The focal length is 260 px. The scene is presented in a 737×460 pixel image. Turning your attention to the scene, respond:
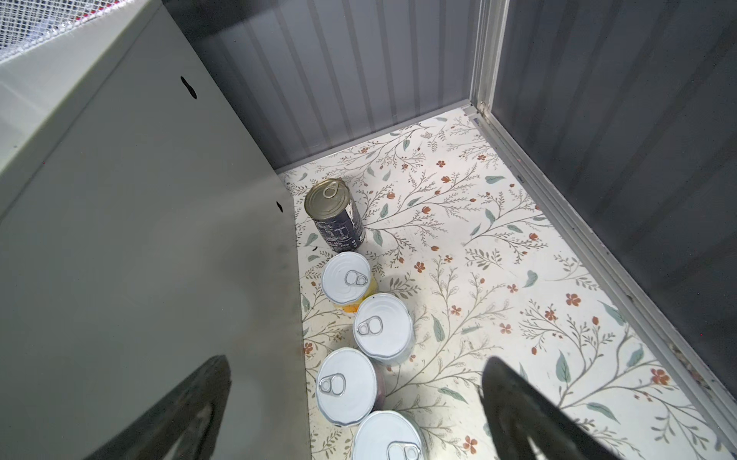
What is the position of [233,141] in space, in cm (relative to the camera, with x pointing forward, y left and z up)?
(37.1, 17.4, 11.2)

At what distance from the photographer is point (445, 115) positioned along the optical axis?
58.5 cm

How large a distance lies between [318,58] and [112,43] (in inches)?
14.00

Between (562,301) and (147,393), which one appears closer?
(147,393)

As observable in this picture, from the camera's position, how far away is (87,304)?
140mm

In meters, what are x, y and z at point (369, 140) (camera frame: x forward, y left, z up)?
(0.625, -0.034, 0.189)

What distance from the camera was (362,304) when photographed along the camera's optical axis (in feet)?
1.125

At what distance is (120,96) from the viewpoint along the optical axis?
0.201 m

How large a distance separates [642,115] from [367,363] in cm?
41.4

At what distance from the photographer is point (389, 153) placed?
569mm

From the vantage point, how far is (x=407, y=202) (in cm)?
48.7

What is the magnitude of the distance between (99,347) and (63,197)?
8.0 cm

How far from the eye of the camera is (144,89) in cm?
22.9

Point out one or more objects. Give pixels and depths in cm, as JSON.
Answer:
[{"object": "dark-blue can", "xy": [337, 222], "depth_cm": 39.0}]

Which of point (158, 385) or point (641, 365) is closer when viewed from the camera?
point (158, 385)

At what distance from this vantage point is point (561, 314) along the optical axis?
332 millimetres

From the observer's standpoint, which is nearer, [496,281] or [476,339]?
[476,339]

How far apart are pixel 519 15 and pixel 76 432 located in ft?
2.188
